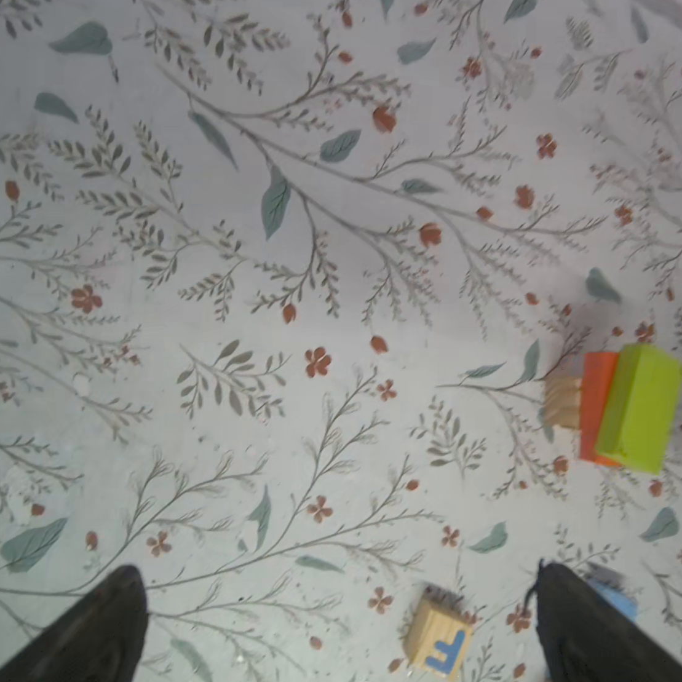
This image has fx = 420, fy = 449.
Is the cube at (435, 642) to the left or right of the green block at (648, 376) in the image?
Answer: left
In this image, which way should the gripper move vertically to get farther from the cube at (435, 642)? Answer up or down.
Answer: up
To be placed on the cube at (435, 642), does the green block at (648, 376) have to go down or up in the frame?
Answer: down
